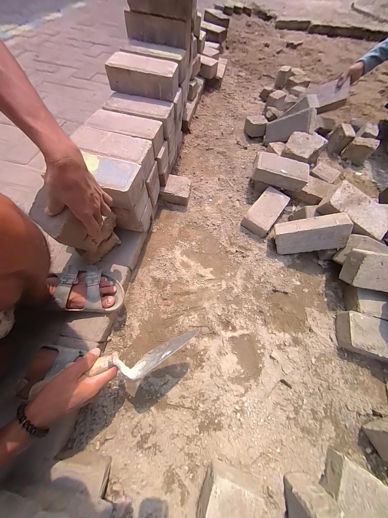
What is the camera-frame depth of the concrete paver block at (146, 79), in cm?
54.4
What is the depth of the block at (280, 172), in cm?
69.2
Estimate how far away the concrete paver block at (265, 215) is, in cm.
68.4
